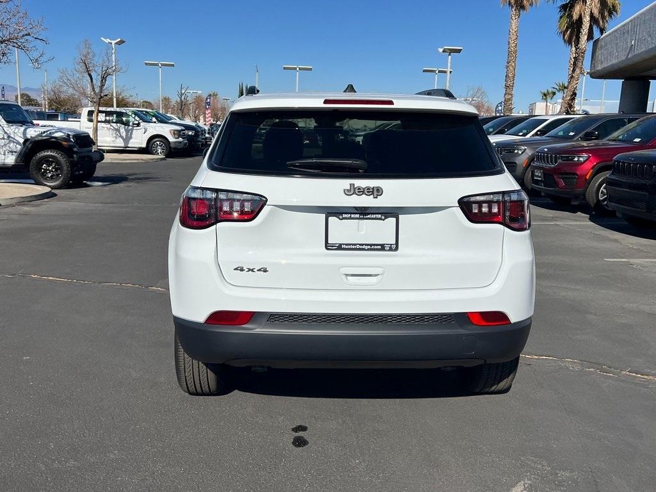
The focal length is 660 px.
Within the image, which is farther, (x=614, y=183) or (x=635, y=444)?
(x=614, y=183)

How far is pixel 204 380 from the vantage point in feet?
12.2

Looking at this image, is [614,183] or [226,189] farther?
[614,183]

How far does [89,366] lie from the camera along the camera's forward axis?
14.1 feet

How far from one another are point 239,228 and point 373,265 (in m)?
0.66

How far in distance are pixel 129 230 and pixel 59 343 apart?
4896 millimetres

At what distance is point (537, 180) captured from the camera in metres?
12.5

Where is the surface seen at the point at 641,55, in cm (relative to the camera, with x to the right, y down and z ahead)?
(1062, -645, 2223)

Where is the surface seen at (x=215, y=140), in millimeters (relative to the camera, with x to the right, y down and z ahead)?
(-617, -579, 3605)

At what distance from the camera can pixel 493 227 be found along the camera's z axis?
10.6 feet

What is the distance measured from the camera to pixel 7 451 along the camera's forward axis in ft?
10.4

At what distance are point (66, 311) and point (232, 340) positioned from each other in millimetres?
2960

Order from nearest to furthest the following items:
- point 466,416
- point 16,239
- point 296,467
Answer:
1. point 296,467
2. point 466,416
3. point 16,239

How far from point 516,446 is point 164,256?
5.31 metres

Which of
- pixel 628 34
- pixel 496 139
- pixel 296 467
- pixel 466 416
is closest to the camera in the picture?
pixel 296 467

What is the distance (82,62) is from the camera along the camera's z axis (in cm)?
2770

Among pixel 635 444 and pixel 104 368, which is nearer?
pixel 635 444

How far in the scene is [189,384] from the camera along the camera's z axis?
148 inches

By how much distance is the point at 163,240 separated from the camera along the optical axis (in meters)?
8.70

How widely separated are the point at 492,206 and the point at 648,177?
6.89 meters

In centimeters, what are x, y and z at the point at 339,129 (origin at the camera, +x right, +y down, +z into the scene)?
(6, -60, 338)

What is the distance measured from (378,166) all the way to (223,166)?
0.76m

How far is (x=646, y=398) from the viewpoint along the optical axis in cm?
395
